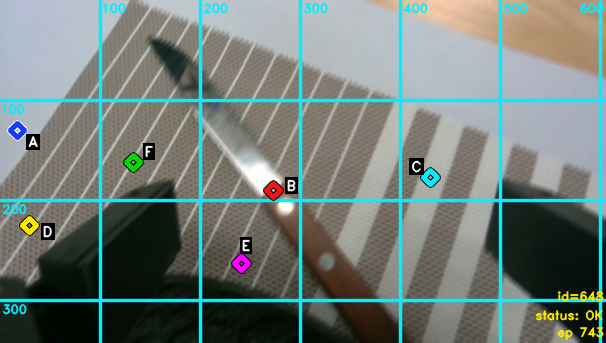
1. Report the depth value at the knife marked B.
5.1 inches
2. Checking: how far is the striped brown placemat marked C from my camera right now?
5.4 inches
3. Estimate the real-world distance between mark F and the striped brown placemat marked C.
5.4 inches
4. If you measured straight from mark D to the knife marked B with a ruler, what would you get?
4.4 inches
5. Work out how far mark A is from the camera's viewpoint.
6.0 inches
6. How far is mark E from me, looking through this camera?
5.1 inches
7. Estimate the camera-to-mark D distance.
5.5 inches
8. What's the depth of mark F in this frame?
5.7 inches
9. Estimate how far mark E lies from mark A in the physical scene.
5.1 inches
